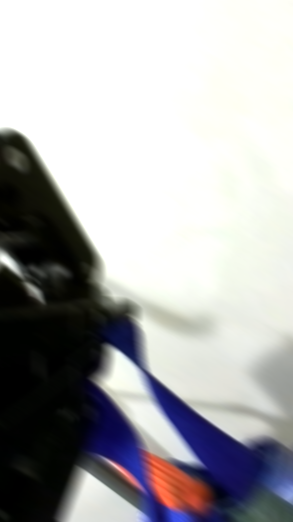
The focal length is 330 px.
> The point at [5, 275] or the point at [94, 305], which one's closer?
The point at [5, 275]
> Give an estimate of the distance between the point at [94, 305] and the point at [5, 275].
Approximately 4.5 cm
